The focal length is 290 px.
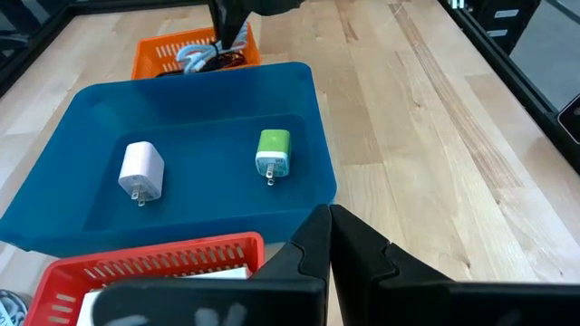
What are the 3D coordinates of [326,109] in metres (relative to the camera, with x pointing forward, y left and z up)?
(0.371, -0.043, 0.073)

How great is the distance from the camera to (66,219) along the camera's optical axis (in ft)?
0.88

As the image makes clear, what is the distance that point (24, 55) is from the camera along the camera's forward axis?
0.48 m

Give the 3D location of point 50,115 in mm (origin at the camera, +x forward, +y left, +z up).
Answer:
(399, 333, 70)

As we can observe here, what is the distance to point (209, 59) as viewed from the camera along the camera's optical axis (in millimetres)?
375

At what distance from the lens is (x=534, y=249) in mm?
246

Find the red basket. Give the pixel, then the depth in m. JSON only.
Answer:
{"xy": [155, 258], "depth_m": 0.211}

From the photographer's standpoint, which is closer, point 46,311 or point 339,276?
point 339,276

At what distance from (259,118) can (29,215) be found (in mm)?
238

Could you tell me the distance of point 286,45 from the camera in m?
0.47

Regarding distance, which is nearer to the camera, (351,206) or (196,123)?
(351,206)

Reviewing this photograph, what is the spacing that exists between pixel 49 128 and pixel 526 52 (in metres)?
2.43

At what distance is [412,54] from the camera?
1.427ft

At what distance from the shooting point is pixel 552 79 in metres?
1.66

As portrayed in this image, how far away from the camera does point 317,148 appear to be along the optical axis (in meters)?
0.27

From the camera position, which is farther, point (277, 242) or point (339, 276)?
point (277, 242)

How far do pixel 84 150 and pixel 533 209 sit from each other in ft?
1.46

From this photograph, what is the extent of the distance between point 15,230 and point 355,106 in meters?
0.35
